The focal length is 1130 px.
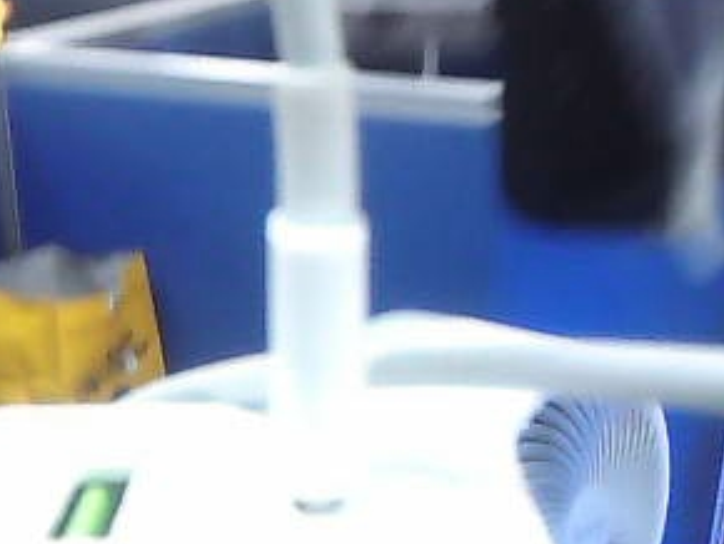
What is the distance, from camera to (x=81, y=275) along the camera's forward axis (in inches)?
34.96

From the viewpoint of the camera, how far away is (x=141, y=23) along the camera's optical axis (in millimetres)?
1074

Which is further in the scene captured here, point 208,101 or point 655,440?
point 208,101

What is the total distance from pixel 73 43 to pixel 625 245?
0.507m

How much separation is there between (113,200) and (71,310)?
16.0cm

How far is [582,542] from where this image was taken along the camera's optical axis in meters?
0.605

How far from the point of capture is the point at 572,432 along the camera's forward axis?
59.1 centimetres

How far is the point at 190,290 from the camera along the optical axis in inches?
37.00

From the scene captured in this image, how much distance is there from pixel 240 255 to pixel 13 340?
19.2cm

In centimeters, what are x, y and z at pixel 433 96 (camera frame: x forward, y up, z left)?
(82.5, 12.7, -5.1)

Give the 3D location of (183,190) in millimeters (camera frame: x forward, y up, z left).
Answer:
(915, 65, 144)

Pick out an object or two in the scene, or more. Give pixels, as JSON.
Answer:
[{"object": "Type-C charging cable", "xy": [315, 268]}]

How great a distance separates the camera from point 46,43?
96.3 centimetres

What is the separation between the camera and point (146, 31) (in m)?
1.080

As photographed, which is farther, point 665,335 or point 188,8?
point 188,8

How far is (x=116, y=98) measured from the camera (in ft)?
2.974

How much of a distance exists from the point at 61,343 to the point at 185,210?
16.7 cm

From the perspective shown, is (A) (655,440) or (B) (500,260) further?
(B) (500,260)
